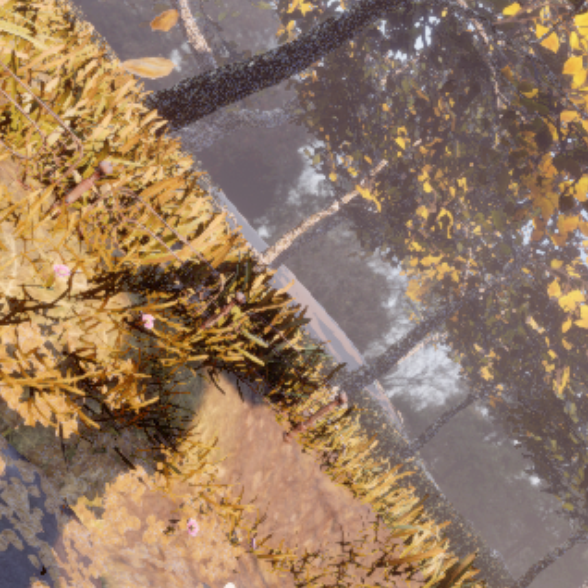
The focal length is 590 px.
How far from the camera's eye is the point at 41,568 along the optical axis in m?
4.37

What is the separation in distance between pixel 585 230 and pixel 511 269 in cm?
1788

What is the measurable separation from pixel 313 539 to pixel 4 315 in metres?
4.94

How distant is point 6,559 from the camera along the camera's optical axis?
13.5ft

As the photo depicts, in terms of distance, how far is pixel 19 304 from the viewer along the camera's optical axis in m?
5.46

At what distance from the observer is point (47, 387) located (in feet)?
18.2

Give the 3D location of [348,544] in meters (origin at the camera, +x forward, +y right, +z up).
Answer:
(7.97, 0.80, -3.49)

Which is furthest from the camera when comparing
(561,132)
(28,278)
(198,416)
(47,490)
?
(561,132)

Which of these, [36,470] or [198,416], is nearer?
[36,470]

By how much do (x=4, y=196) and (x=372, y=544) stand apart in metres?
6.54

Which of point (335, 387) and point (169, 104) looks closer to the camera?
point (169, 104)

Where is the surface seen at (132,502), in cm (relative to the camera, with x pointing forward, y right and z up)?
(593, -152, -204)

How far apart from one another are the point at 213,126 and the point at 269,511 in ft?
160

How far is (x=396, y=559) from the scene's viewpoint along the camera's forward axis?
27.1 ft

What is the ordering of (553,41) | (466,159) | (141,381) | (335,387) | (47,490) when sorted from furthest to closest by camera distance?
1. (335,387)
2. (466,159)
3. (553,41)
4. (141,381)
5. (47,490)

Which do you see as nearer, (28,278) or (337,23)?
(28,278)

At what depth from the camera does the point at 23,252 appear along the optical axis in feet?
19.5

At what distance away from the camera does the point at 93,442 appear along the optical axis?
559cm

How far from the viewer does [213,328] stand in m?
7.50

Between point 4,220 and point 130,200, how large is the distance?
7.45 feet

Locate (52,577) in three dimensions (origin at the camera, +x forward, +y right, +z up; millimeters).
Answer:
(4402, -1675, -2039)

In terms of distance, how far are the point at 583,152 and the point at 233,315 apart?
58.3 feet

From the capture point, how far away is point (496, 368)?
40879 mm
